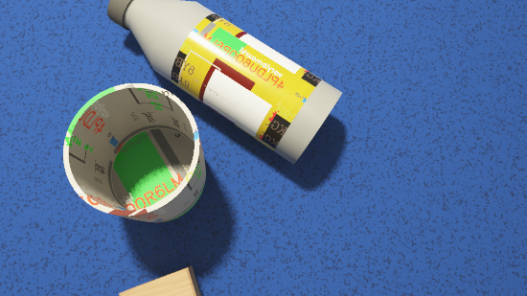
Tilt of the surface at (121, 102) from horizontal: 90 deg
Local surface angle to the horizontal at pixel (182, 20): 3 deg
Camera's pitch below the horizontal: 76 deg
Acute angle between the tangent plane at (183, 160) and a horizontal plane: 0 deg
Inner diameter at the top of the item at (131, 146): 0.062 meters
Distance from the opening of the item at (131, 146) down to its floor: 0.074 meters
